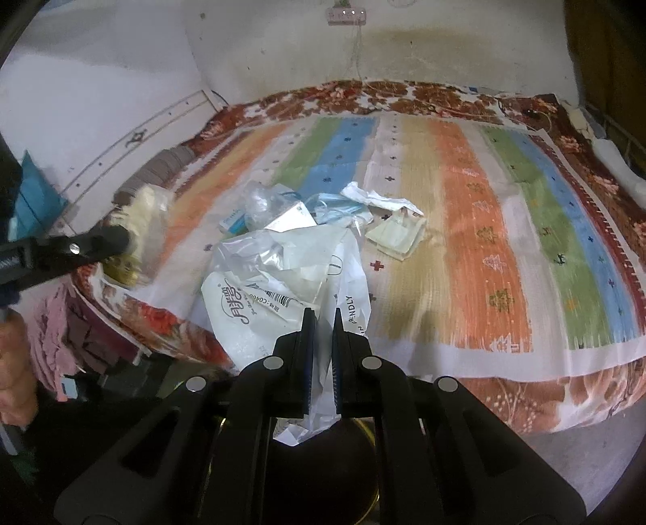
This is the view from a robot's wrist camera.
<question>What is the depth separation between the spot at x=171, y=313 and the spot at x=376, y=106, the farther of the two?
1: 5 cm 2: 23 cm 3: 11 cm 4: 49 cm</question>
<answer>4</answer>
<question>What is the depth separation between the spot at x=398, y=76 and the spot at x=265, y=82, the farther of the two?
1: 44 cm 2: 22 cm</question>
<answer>2</answer>
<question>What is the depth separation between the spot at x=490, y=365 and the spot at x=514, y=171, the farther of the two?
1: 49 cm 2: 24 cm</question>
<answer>2</answer>
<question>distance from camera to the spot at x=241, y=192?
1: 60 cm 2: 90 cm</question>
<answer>1</answer>
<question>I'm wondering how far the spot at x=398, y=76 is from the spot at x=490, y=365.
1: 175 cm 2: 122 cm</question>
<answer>2</answer>
